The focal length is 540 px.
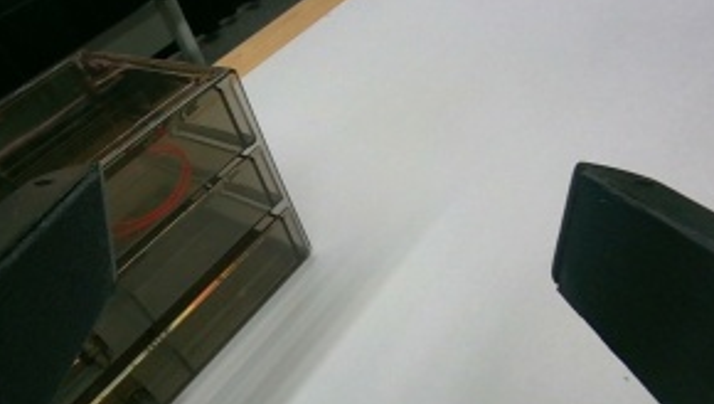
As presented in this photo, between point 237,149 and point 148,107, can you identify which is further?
point 148,107

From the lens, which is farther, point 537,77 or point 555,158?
point 537,77

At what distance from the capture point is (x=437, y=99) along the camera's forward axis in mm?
349

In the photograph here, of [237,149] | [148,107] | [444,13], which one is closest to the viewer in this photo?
[237,149]

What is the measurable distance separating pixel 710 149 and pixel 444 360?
161 millimetres

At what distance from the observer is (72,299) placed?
0.080 m

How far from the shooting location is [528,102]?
323 mm

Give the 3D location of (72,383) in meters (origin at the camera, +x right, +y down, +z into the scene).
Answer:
(-0.101, 0.064, 0.178)

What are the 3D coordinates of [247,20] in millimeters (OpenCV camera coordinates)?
(-448, -735, 2145)

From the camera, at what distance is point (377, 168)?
1.014 ft

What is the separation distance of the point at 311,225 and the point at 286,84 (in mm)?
172

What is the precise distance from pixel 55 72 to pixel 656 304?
281 mm

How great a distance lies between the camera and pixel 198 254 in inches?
8.29

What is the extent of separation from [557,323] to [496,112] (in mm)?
152

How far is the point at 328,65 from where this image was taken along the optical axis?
1.404 feet

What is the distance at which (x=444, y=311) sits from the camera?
0.225 metres

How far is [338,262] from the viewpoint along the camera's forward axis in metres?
0.261
